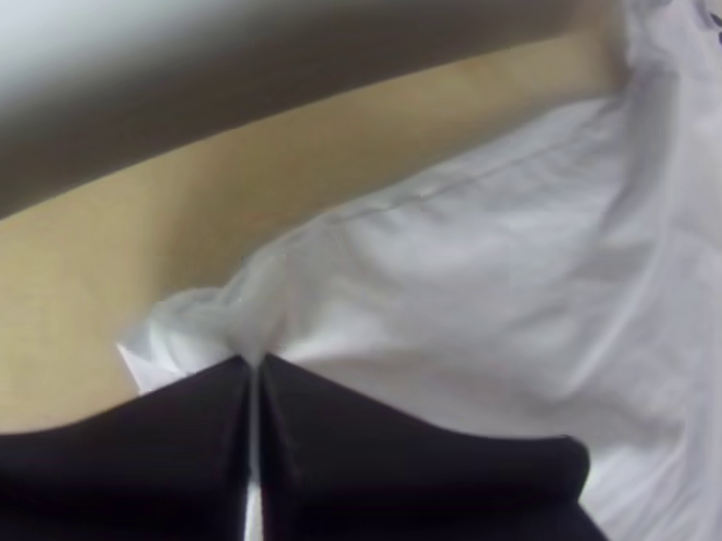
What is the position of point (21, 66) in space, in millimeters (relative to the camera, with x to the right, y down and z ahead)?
(-262, -163, 289)

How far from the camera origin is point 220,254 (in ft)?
0.60

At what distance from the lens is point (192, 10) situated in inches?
13.94

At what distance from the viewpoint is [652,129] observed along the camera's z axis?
12.66 inches

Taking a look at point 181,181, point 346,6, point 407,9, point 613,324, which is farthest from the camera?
point 407,9

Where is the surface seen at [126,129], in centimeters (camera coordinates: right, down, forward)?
(-23.1, -14.3, 43.0)

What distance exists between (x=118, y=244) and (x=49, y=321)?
4.1cm

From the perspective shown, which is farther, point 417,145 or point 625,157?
point 625,157

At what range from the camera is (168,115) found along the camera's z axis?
45.4 cm

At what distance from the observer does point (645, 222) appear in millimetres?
271

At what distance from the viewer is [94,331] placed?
15.6 centimetres

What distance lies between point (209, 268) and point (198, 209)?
27mm

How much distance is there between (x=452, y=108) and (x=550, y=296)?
0.11 meters

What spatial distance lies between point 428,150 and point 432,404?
0.12m

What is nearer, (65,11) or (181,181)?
(181,181)

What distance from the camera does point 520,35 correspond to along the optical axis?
2.459 ft

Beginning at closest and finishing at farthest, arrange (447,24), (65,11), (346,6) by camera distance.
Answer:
(65,11) → (346,6) → (447,24)

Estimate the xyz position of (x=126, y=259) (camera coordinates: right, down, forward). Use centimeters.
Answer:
(-8.9, -0.3, 17.1)

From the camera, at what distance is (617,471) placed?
0.20m

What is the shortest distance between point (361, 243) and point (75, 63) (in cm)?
30.7

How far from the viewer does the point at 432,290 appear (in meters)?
0.20

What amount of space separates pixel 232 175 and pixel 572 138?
0.21 meters
